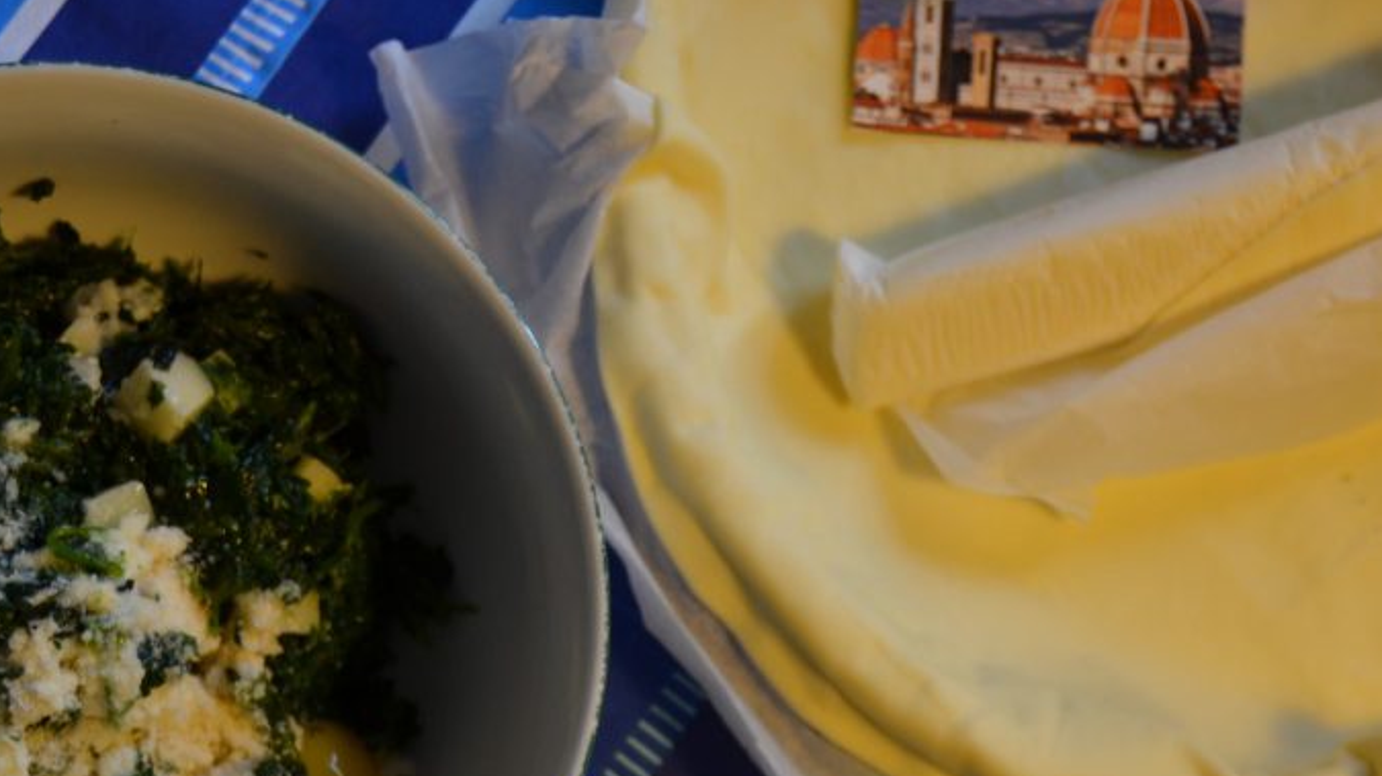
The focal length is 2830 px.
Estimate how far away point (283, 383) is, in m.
0.592
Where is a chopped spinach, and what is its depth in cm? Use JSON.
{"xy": [11, 361], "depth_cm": 57.3}
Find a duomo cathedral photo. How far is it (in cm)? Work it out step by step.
Pixel: (1063, 80)
Edge pixels: (854, 68), (1239, 68)
Size in pixels = 1239 − 854 = 385 px
Real size ≈ 9.5 cm
Distance = focal length × real size / size in pixels = 2830 × 9.5 / 385 = 69.8 cm
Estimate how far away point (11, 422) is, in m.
0.570
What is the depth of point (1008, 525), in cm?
67.8
